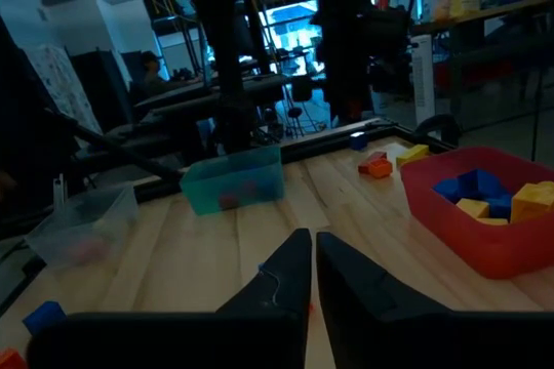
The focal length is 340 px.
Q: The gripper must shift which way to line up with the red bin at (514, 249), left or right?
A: Right
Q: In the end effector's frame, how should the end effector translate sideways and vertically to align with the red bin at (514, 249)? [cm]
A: 19.6cm to the right and 10.2cm down
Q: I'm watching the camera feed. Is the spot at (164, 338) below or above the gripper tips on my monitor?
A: Below
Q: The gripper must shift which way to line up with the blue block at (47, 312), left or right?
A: Left
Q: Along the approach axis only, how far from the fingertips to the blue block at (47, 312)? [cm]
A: About 21.1cm
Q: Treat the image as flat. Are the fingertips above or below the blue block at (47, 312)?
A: Above
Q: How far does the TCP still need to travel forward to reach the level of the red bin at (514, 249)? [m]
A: About 0.163m
